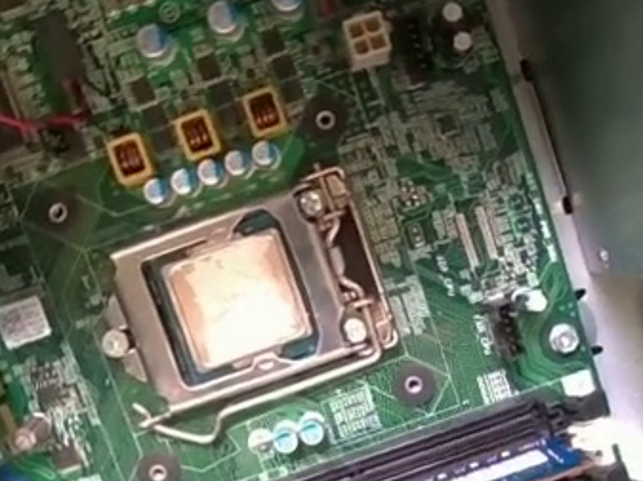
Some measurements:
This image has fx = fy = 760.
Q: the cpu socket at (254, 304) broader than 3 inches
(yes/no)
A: no
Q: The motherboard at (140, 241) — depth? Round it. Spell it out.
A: eight inches
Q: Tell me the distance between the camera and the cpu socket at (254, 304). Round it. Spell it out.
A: eight inches
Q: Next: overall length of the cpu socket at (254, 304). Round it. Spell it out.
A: three inches
